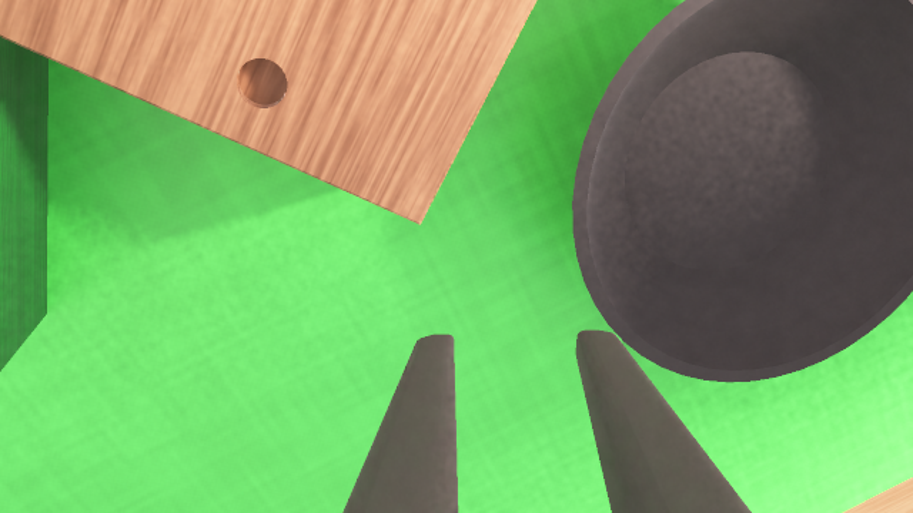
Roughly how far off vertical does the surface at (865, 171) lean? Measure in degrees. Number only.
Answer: 43
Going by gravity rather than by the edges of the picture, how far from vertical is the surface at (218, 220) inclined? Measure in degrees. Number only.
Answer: 90
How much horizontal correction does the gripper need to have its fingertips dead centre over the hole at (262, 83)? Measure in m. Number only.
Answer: 0.055
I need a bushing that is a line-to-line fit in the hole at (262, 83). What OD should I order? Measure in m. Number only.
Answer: 0.011
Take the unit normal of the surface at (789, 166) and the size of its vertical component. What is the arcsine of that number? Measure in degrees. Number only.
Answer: 90
